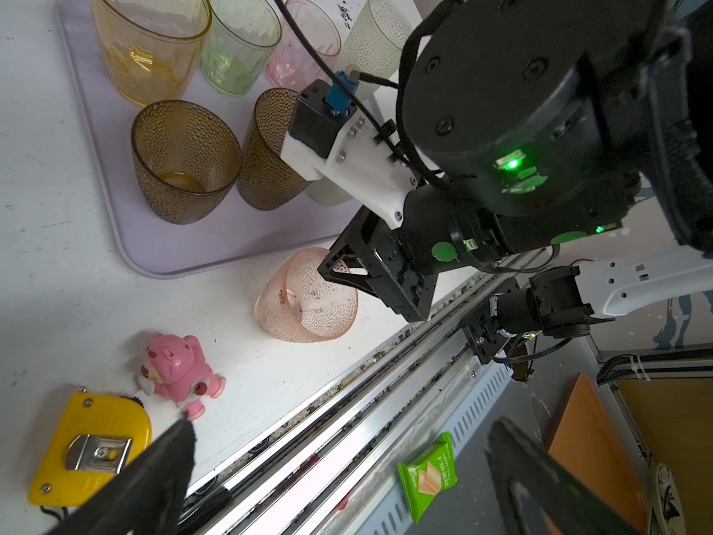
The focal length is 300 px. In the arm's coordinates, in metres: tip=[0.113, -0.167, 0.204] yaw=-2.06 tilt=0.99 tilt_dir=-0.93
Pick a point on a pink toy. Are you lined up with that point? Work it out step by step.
Pink toy: pixel (178, 366)
Going straight down, the gripper lands at: (206, 411)
Gap right in the picture ≈ -0.029 m
Gap up in the picture ≈ 0.030 m
Picture right, in the arm's axes = (cos(yaw), sin(yaw)) = (cos(-2.06), sin(-2.06)) = (-0.470, -0.883)
Picture up, in the arm's axes = (-sin(yaw), cos(yaw)) = (0.883, -0.470)
Move = gap right × picture right + gap up × picture up = -0.029 × (-0.470, -0.883) + 0.030 × (0.883, -0.470) = (0.040, 0.012) m
Target = tip + move = (0.113, -0.167) + (0.040, 0.012) = (0.153, -0.155) m
Distance to move = √(0.040² + 0.012²) = 0.042 m
Lined up (within 0.02 m)? 0.042 ≥ 0.02, so no
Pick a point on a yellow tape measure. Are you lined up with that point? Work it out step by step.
Yellow tape measure: pixel (91, 449)
Going straight down, the gripper lands at: (206, 411)
Gap right in the picture ≈ -0.069 m
Gap up in the picture ≈ -0.017 m
Picture right, in the arm's axes = (cos(yaw), sin(yaw)) = (cos(-2.06), sin(-2.06)) = (-0.470, -0.883)
Picture up, in the arm's axes = (-sin(yaw), cos(yaw)) = (0.883, -0.470)
Move = gap right × picture right + gap up × picture up = -0.069 × (-0.470, -0.883) + (-0.017) × (0.883, -0.470) = (0.017, 0.069) m
Target = tip + move = (0.113, -0.167) + (0.017, 0.069) = (0.130, -0.098) m
Distance to move = √(0.017² + 0.069²) = 0.071 m
Lined up (within 0.02 m)? 0.071 ≥ 0.02, so no
